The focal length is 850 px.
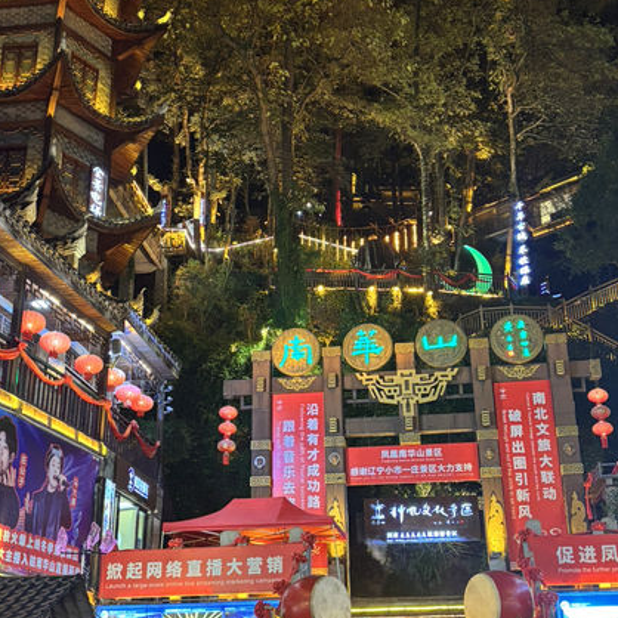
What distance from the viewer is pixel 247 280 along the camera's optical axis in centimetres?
2368

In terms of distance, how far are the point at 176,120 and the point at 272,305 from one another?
7.16 metres

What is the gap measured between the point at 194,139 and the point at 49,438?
1824cm

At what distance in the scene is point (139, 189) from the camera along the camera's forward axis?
24501 mm

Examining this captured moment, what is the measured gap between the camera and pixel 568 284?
30.6 meters

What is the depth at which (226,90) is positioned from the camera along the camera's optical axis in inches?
894

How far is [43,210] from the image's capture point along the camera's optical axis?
708 inches

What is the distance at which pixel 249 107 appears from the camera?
78.1 feet

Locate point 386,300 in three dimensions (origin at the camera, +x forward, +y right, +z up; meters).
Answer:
(23.39, 2.14, 0.22)

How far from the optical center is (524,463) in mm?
15143

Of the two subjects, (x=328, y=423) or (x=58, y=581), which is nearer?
(x=58, y=581)

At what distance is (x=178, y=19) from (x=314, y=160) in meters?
7.99

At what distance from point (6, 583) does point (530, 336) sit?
11650mm

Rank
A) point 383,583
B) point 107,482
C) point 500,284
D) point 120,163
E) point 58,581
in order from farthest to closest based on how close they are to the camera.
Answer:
1. point 500,284
2. point 120,163
3. point 383,583
4. point 107,482
5. point 58,581

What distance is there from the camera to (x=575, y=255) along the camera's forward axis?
79.6 ft

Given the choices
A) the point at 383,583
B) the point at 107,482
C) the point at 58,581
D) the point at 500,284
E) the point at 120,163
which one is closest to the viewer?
the point at 58,581

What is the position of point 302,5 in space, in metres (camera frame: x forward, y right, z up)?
(20.44, -0.16, 7.26)

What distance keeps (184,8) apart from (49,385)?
1200 centimetres

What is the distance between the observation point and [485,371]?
15841 mm

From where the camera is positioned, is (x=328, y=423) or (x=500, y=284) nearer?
(x=328, y=423)

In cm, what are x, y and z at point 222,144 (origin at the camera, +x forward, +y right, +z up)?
(2585, -261, 498)

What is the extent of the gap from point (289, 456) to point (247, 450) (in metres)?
4.24
